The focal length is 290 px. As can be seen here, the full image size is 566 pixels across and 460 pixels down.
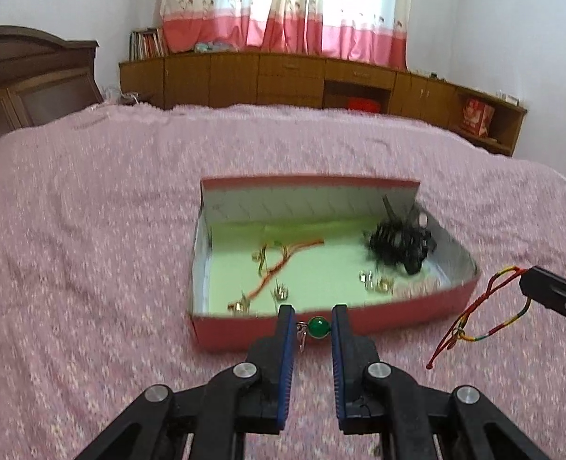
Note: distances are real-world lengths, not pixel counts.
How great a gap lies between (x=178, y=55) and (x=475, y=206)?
7.425ft

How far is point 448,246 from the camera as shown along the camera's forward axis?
307 millimetres

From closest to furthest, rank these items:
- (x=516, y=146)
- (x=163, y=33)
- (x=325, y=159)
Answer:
1. (x=325, y=159)
2. (x=516, y=146)
3. (x=163, y=33)

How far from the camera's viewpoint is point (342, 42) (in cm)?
212.6

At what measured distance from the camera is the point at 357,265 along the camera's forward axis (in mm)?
325

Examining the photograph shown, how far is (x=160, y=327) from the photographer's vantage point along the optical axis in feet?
0.78

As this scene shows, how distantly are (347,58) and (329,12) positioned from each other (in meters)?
0.47

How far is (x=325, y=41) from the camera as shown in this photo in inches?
83.44

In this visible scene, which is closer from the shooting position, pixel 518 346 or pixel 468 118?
pixel 518 346

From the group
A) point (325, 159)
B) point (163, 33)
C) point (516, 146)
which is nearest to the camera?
point (325, 159)

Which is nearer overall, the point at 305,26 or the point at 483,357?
the point at 483,357

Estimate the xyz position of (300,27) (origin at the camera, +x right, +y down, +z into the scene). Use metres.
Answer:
(0.099, -1.735, 2.030)

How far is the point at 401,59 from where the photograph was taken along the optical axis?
86.68 inches

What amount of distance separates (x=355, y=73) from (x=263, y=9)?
100.1 cm

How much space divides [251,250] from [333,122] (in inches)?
32.48

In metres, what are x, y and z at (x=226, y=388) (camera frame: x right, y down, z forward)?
(-0.016, 0.042, 0.068)

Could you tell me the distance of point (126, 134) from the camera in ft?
2.27

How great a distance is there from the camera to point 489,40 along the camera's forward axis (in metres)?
1.66

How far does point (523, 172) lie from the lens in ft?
1.69

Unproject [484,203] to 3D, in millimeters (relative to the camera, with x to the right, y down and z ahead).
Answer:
(377, -56, 448)

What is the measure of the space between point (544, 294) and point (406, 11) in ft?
9.79

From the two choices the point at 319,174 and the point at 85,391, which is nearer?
the point at 85,391

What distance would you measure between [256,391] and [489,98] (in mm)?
2394
